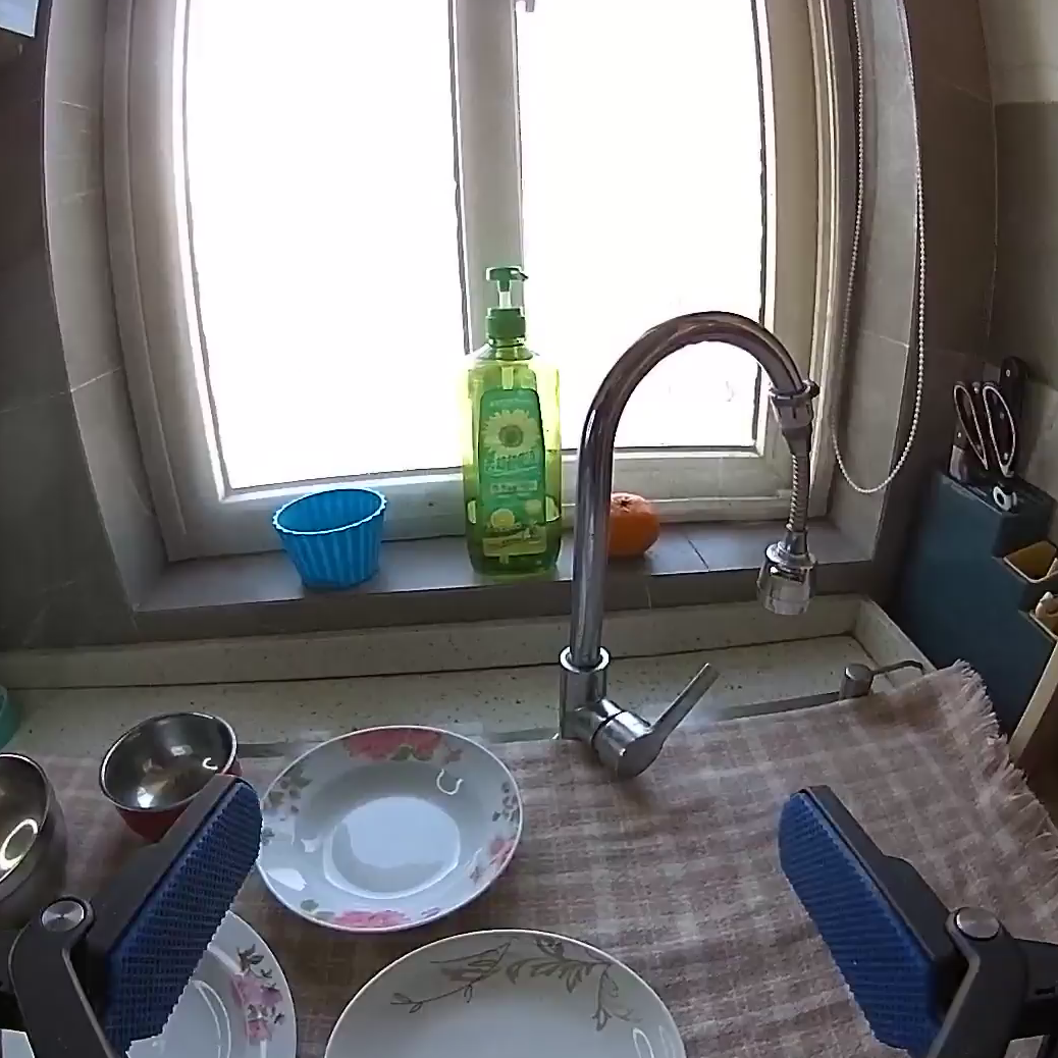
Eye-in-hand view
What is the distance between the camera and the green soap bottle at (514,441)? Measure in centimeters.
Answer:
53.3 cm
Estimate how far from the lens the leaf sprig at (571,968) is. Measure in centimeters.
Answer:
30.8 cm
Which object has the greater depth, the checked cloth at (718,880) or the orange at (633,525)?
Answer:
the orange
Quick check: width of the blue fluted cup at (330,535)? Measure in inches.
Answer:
3.9 in
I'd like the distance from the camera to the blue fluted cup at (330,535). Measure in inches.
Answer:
21.7 in
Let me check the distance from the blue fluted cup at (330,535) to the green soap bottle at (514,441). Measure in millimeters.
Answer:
185 mm
